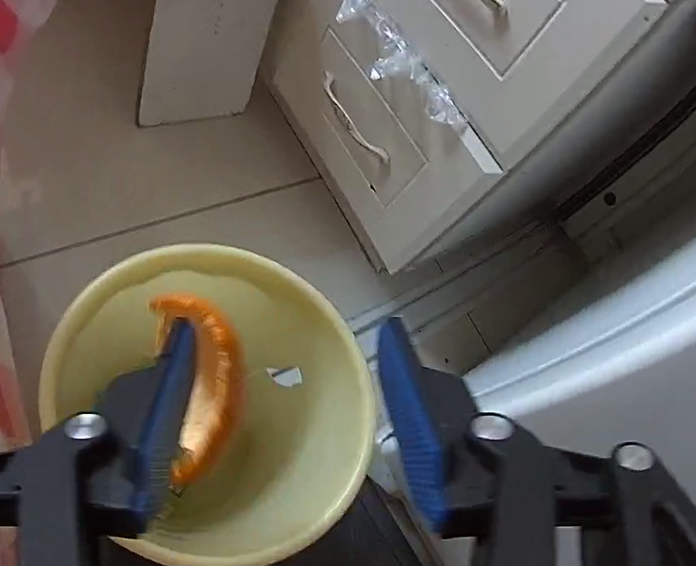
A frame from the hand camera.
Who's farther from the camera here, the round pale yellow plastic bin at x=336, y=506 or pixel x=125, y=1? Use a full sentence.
Between the round pale yellow plastic bin at x=336, y=506 and pixel x=125, y=1, the one lying at greater depth is pixel x=125, y=1.
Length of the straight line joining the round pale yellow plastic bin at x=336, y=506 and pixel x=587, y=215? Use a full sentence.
Between the round pale yellow plastic bin at x=336, y=506 and pixel x=587, y=215, the distance is 32.0 inches.
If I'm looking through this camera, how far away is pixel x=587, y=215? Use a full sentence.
Along the camera's viewing axis, pixel x=587, y=215 is 35.6 inches out.
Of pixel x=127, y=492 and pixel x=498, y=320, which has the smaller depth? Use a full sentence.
Of pixel x=127, y=492 and pixel x=498, y=320, the one in front from the camera's view is pixel x=127, y=492.
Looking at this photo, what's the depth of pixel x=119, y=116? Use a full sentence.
Looking through the camera, pixel x=119, y=116 is about 24.8 inches away.
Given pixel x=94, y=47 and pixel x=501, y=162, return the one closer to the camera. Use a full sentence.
Weighing pixel x=94, y=47 against pixel x=501, y=162 for camera distance, the nearer is pixel x=501, y=162.
